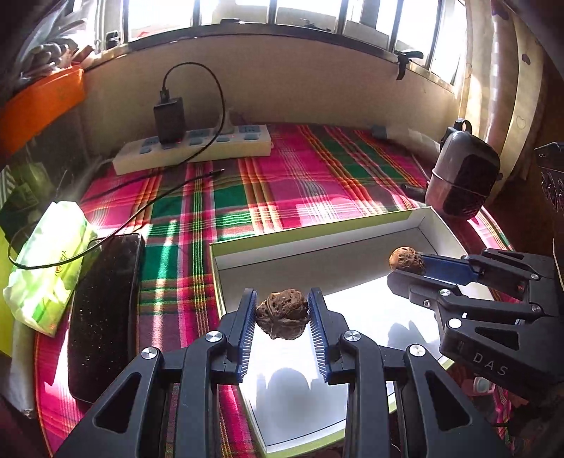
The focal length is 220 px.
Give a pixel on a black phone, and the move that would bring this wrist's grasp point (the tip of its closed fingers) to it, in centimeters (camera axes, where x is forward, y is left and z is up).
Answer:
[106,317], offset (-0.7, 14.0, -2.8)

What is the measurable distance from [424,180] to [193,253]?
39.9 centimetres

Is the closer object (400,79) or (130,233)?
(130,233)

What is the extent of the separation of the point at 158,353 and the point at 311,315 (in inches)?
2.88

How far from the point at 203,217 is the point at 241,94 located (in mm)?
286

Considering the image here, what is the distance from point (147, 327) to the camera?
0.137 metres

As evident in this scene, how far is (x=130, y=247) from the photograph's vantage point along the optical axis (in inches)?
6.56

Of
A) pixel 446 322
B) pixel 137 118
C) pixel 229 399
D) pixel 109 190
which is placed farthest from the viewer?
pixel 137 118

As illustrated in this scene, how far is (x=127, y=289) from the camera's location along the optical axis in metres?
0.142

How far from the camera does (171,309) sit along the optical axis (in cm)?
15.0

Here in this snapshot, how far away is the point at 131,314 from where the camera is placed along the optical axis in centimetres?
13.2

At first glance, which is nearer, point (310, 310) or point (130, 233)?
point (310, 310)

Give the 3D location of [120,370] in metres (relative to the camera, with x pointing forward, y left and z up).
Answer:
(0.101, 0.115, -0.094)

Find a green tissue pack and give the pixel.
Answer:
[44,290]

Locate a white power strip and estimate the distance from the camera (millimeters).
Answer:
(194, 148), 275 millimeters

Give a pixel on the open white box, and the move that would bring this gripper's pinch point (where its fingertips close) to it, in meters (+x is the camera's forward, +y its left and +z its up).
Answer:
[317,236], offset (0.052, -0.031, 0.037)

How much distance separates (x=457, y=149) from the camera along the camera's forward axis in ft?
0.609

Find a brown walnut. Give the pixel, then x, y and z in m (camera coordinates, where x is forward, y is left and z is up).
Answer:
(282, 313), at (0.105, 0.000, -0.038)

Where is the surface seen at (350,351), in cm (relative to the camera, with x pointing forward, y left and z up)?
(7.2, -2.6, -4.3)

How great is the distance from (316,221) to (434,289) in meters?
0.142

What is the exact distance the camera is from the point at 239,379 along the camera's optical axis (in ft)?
0.217

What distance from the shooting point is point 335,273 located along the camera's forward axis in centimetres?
18.4
